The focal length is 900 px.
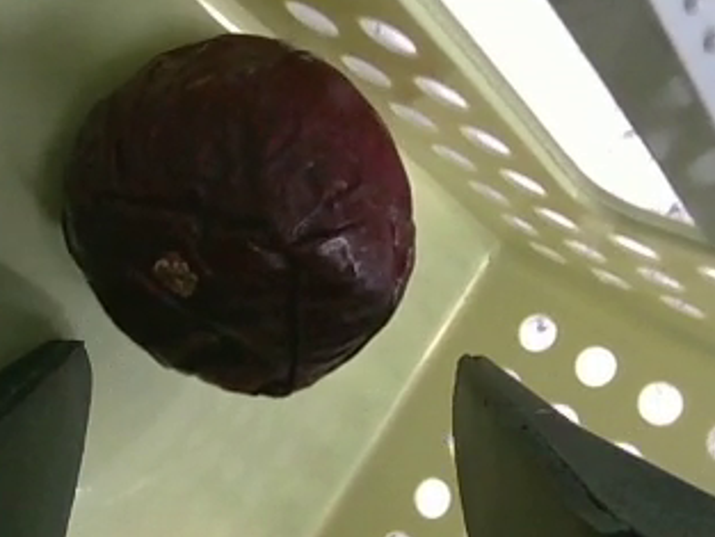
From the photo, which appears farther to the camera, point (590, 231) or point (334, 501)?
point (334, 501)

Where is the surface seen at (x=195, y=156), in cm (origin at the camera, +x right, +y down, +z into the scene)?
(-2.1, -1.4, 11.4)

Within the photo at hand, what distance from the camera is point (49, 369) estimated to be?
128 millimetres

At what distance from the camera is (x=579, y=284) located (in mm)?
193

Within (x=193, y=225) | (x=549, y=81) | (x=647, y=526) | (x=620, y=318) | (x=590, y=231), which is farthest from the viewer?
(x=549, y=81)

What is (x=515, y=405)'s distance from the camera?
4.56 inches

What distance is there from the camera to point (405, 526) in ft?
0.665

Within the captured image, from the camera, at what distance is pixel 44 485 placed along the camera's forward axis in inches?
4.85

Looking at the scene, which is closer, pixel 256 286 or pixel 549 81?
pixel 256 286

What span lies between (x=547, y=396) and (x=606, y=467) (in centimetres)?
9.9

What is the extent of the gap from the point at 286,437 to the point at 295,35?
9.2 centimetres

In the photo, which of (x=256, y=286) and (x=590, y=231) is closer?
(x=256, y=286)

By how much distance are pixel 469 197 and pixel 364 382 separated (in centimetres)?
5.0

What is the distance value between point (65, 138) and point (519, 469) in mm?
79

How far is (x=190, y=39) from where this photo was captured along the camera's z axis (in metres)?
0.139

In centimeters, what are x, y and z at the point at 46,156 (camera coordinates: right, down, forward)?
(-4.6, -1.7, 12.9)

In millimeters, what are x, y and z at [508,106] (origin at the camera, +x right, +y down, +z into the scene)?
(21, -23, 126)

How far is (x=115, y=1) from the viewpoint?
12.7 centimetres

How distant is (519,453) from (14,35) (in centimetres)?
8.6

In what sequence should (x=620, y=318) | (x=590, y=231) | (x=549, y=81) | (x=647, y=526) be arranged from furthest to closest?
(x=549, y=81) > (x=620, y=318) > (x=590, y=231) > (x=647, y=526)

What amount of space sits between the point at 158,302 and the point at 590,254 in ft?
0.295

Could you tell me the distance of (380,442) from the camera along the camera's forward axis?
21.6 centimetres

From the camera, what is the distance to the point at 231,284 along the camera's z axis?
0.380ft
